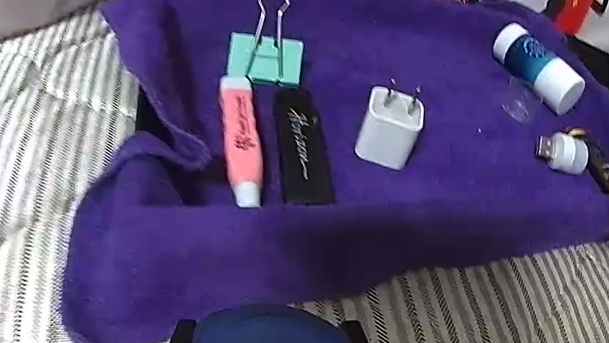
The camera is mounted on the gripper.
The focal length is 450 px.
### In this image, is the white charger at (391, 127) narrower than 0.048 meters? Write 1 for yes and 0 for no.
1

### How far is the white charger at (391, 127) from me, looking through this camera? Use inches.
~8.1 inches

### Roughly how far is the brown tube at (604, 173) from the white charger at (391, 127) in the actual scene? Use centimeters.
~17.0 centimeters

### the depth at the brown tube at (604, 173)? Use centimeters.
~24.0 centimeters

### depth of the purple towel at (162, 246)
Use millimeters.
~147 millimeters

